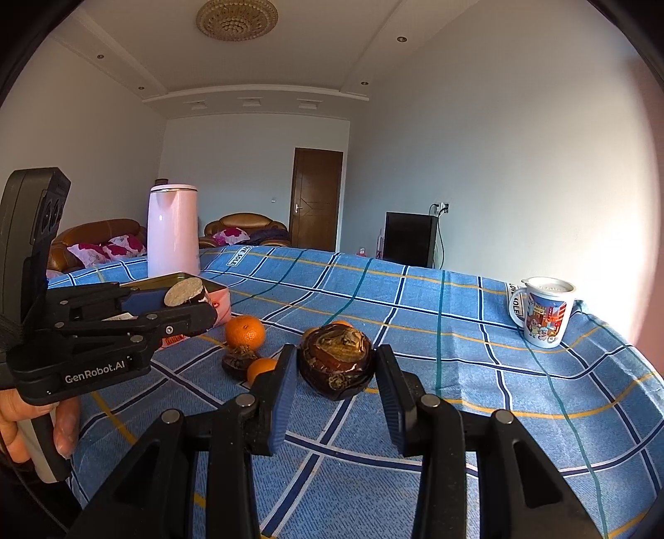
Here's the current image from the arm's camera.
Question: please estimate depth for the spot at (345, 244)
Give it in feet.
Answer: about 14.4 feet

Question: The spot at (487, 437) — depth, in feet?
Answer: about 0.2 feet

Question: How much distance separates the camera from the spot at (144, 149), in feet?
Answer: about 9.4 feet

